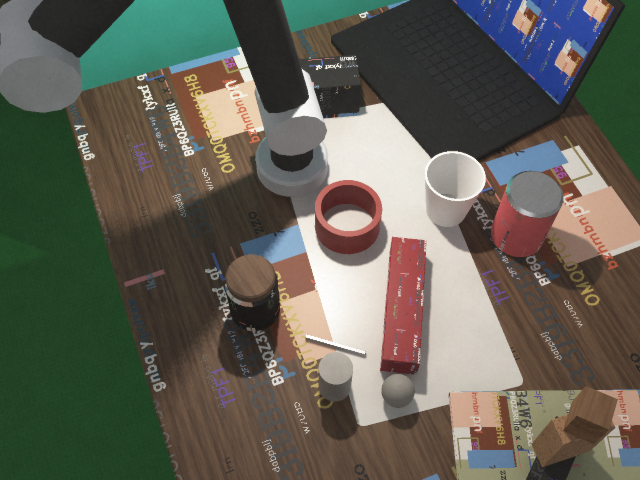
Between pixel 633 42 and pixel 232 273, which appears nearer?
pixel 232 273

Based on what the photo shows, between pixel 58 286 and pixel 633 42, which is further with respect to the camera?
pixel 633 42

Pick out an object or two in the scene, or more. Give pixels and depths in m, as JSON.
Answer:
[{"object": "laptop", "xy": [478, 65], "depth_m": 1.247}, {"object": "box", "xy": [404, 306], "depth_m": 0.995}]

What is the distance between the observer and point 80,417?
5.960ft

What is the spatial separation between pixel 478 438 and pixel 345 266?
288mm

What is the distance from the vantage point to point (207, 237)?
109.1 centimetres

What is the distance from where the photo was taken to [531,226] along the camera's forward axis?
100.4 centimetres

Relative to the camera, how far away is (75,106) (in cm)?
121.2

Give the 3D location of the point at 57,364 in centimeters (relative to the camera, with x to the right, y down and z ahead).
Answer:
(-63.8, 30.3, 188.4)

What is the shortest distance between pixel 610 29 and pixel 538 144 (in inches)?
7.65

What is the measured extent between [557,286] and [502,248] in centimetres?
8.9

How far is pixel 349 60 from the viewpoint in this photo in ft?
3.84

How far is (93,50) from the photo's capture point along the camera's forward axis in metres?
1.31

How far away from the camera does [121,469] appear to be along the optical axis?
175.5cm

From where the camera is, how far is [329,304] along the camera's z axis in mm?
1038

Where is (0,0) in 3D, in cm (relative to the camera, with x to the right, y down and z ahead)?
(-81.7, -61.3, 198.3)

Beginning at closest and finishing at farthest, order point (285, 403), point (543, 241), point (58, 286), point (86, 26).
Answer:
point (86, 26) < point (285, 403) < point (543, 241) < point (58, 286)

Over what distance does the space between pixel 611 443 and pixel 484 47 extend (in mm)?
656
